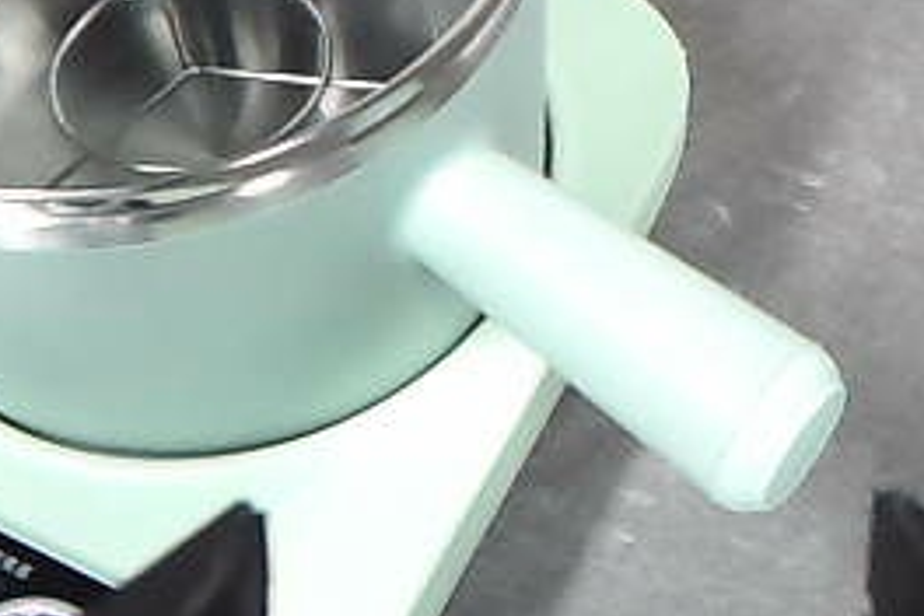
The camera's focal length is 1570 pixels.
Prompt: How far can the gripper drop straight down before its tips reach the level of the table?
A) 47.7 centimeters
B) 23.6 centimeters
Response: B

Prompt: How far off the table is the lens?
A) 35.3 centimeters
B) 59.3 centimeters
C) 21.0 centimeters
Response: A

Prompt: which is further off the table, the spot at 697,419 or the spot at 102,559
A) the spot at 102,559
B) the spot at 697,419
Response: B

